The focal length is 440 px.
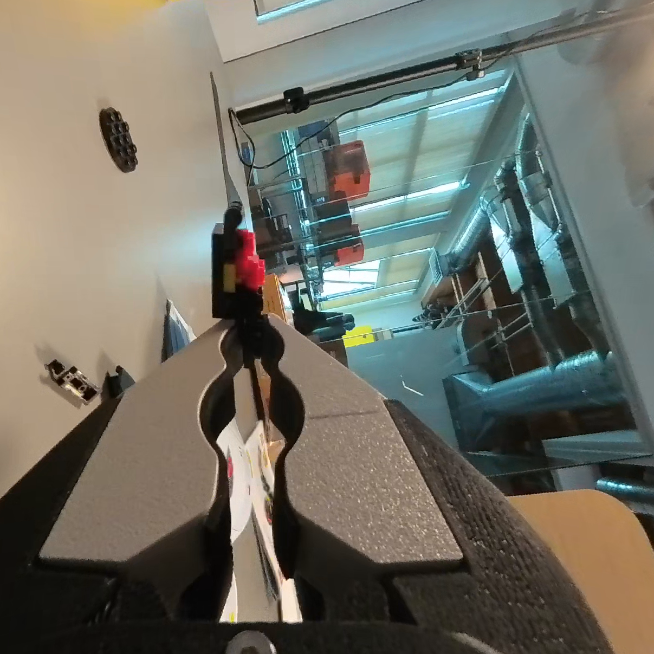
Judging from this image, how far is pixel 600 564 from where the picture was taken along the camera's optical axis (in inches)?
18.82

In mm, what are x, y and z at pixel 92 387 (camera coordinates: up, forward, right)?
(-22, 144, -85)

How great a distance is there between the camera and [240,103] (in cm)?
323.0

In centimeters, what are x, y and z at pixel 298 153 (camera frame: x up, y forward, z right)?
(144.4, 379.3, -29.3)

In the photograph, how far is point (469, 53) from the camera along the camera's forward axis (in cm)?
80.7

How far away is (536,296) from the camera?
15.190ft

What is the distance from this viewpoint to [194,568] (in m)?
0.067

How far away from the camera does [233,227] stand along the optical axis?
11.7 centimetres

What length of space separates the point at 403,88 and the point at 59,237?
3848 millimetres

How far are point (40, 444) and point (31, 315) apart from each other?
4.2 cm

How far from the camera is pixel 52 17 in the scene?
0.605 feet

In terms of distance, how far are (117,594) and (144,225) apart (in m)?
0.229

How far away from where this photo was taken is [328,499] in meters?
0.073

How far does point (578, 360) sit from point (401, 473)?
4.544 m
